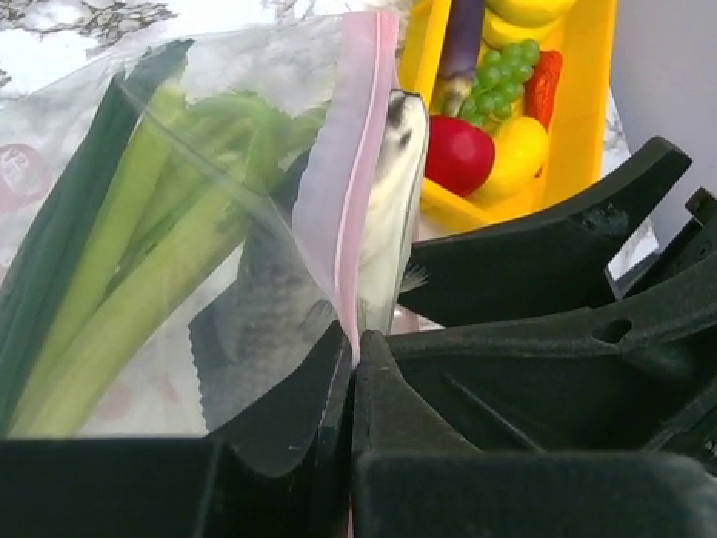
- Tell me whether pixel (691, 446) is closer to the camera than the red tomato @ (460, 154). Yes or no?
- yes
